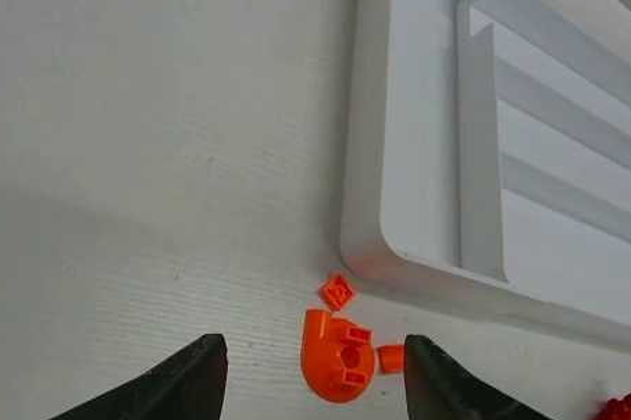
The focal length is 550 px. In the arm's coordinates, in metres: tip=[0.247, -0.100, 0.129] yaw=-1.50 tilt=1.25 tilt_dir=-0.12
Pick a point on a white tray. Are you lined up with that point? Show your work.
White tray: pixel (489, 221)
Where the gripper would land, going straight down: (189, 393)
Gap right in the picture ≈ 0.178 m
Gap up in the picture ≈ 0.118 m
Picture right, in the arm's axes = (cos(yaw), sin(yaw)) = (cos(-1.50), sin(-1.50)) = (0.071, -0.997)
Picture up, in the arm's axes = (-sin(yaw), cos(yaw)) = (0.997, 0.071)
Move = gap right × picture right + gap up × picture up = 0.178 × (0.071, -0.997) + 0.118 × (0.997, 0.071) = (0.130, -0.169) m
Goal = tip + move = (0.247, -0.100) + (0.130, -0.169) = (0.377, -0.269) m
Length of the move = √(0.130² + (-0.169)²) = 0.213 m
Lined up (within 0.02 m)? 0.213 ≥ 0.02, so no
